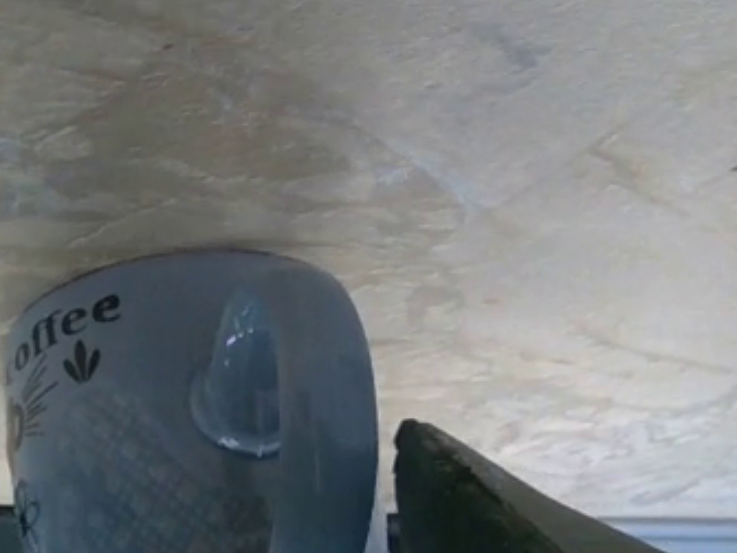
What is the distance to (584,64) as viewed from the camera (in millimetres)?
141

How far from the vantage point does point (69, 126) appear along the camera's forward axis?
124mm

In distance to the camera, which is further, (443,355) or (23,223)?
(443,355)

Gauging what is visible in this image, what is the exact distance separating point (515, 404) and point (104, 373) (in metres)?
0.141

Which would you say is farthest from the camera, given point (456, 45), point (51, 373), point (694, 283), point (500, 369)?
point (500, 369)

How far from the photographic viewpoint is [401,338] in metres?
0.208

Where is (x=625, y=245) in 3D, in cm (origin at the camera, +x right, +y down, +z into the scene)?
(4.7, -0.5, 19.3)

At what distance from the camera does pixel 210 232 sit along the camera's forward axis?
0.510 ft

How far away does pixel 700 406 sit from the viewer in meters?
0.295

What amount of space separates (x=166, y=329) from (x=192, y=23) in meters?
0.053

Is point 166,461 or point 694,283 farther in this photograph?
point 694,283

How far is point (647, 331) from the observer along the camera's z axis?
23.4cm

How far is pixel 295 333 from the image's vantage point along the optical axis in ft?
0.434

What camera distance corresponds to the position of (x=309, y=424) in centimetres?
12.9

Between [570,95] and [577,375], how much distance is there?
118 millimetres

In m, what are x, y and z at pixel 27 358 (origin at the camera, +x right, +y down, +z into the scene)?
(-0.059, 0.014, 0.157)

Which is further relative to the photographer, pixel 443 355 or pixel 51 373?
pixel 443 355

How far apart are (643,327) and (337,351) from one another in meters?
0.117

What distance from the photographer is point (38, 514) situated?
14.8cm

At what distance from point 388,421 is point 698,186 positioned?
0.103 meters

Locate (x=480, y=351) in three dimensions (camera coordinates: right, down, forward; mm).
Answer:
(24, 17, 224)

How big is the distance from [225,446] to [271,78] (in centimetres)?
5.2

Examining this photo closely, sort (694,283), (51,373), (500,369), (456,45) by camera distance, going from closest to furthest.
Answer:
(456,45), (51,373), (694,283), (500,369)
